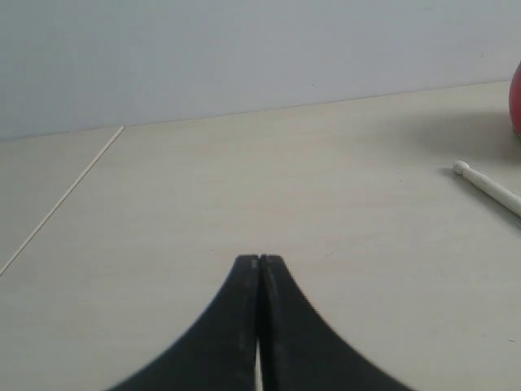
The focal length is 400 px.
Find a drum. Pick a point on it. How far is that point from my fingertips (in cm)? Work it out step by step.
Where the fingertips would meet: pixel (264, 284), depth ≈ 12.0 cm
Drum: pixel (516, 98), depth ≈ 45.8 cm
Forward = object depth - fingertip depth = 45.8 - 12.0 = 33.8 cm
Right of the fingertips ≈ 28.9 cm
Down from the fingertips ≈ -12.2 cm
Distance = sqrt(forward^2 + right^2 + down^2) = sqrt(33.8^2 + 28.9^2 + (-12.2)^2) = 46.1 cm
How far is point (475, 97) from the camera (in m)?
0.590
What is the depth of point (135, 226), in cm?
46.7
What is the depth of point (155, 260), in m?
0.413
